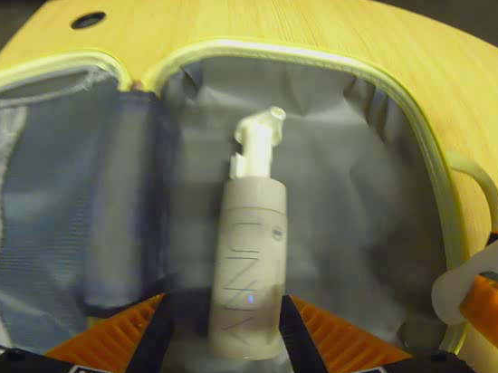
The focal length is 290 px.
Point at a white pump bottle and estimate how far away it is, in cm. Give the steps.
Pixel: (253, 219)
Edges: (219, 231), (287, 234)
Apparent span = √((287 - 219)² + (234 - 231)²) = 68 px
Actual span ≈ 4.1 cm
Distance = focal length · actual span / apparent span = 290 · 4.1 / 68 = 17.5 cm
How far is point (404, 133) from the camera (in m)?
0.203
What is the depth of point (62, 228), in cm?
17.7
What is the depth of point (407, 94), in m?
0.192
